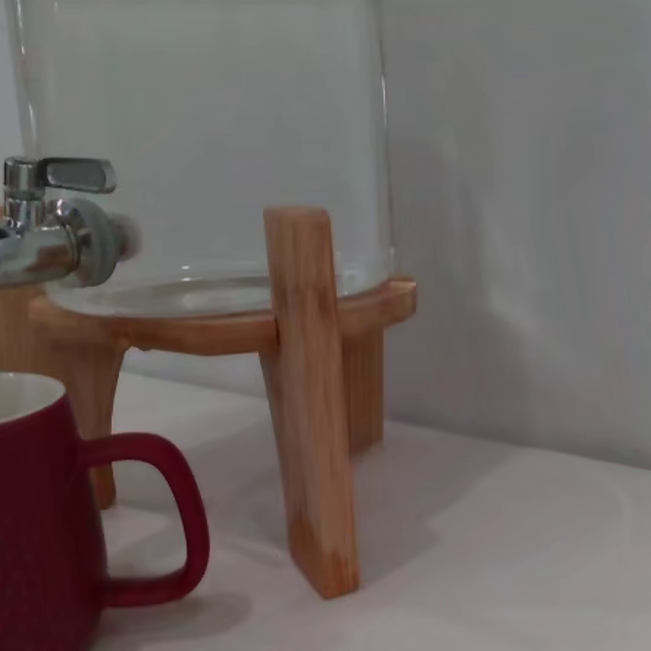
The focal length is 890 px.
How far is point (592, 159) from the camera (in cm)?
44.5
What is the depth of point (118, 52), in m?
0.33
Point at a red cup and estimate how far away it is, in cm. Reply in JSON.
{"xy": [12, 513], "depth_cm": 27.0}
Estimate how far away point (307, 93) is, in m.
0.34
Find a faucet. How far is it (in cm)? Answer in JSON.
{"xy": [27, 231], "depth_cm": 32.1}
